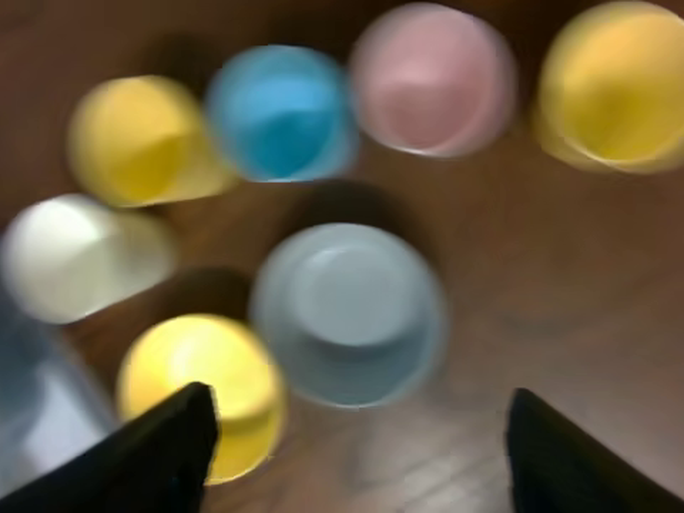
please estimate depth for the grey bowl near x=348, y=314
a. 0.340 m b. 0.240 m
a. 0.340 m
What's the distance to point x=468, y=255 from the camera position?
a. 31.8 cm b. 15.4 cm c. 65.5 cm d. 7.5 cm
a. 31.8 cm
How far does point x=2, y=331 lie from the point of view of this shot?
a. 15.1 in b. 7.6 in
a. 15.1 in
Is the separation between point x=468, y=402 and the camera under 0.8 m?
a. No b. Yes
b. Yes
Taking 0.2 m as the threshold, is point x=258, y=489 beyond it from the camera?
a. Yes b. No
a. Yes
